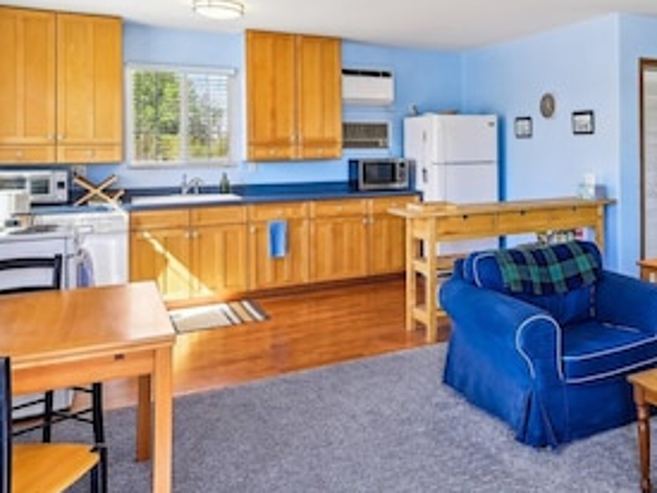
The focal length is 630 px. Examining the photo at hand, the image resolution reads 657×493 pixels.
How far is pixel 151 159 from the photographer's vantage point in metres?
6.36

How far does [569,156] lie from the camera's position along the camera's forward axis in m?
5.27

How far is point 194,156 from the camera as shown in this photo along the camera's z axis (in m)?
6.48

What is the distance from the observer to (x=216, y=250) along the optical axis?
599 cm

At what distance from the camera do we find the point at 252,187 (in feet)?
21.6

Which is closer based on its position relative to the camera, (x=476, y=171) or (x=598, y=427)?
(x=598, y=427)

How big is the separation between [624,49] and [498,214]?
1.71 m

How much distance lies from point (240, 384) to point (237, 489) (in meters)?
1.21

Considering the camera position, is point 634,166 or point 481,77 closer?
point 634,166

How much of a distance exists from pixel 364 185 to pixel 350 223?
47cm

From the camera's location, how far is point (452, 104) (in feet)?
23.2

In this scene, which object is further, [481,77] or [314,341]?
[481,77]

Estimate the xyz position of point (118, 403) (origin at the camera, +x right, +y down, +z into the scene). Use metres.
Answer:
(-1.09, 0.81, 4.01)

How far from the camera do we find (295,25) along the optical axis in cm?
566

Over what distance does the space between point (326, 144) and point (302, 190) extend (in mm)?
534

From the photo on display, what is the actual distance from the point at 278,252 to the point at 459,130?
208 centimetres

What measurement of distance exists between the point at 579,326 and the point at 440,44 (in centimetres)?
399

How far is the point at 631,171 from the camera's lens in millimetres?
4740

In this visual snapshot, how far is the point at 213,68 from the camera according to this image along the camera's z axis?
6317mm

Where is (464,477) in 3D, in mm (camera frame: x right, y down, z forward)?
(603, 960, 2766)

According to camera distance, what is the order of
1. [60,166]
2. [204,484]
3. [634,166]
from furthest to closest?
1. [60,166]
2. [634,166]
3. [204,484]

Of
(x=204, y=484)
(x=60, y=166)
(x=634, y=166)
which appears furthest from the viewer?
(x=60, y=166)

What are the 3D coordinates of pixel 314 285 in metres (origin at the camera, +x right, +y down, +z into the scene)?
(-0.07, 0.34, 6.36)
